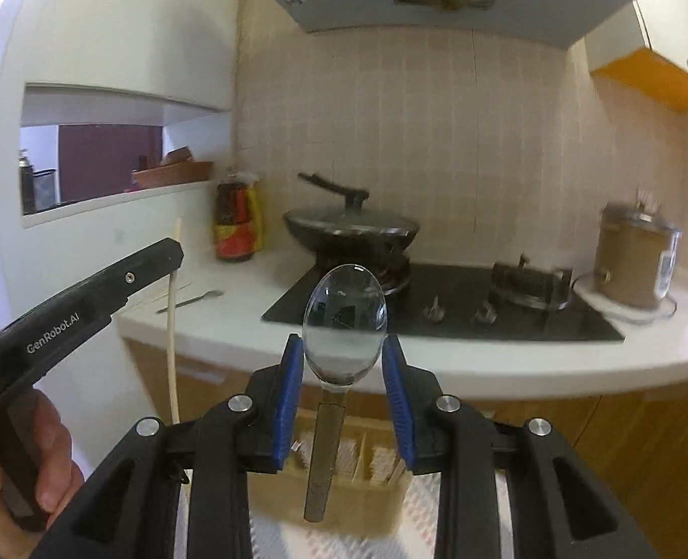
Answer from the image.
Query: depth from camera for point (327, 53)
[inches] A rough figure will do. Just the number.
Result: 31
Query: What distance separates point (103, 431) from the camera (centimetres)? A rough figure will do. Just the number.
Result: 48
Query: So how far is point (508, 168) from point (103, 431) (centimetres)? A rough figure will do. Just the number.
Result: 129
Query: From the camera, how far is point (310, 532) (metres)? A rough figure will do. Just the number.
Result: 0.28
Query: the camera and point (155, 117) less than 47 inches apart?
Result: yes
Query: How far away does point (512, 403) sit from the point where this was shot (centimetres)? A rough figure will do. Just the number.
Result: 42
